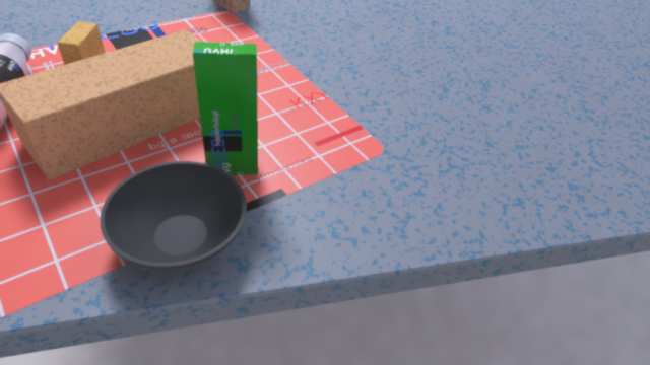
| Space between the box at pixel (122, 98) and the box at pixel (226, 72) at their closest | 56 millimeters |
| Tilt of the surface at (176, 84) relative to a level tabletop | 90° |
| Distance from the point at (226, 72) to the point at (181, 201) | 104 millimeters |
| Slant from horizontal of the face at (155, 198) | 39° |
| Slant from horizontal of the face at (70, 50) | 89° |
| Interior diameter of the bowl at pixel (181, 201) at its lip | 90 millimeters |
